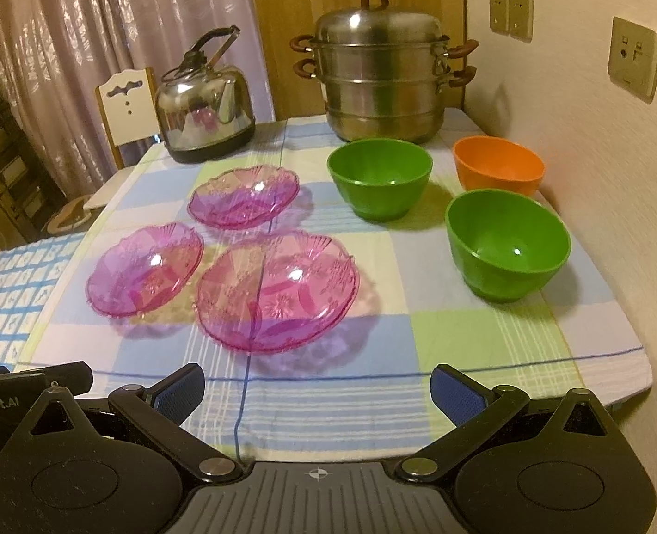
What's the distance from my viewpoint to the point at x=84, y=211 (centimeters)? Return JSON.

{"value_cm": 173.9}

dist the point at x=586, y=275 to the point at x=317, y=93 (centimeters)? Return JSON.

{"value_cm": 74.2}

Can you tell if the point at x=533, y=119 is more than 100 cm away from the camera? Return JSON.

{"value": false}

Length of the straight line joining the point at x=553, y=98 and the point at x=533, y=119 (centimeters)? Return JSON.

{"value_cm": 8.1}

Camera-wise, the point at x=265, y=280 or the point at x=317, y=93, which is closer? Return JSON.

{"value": "point at x=265, y=280"}

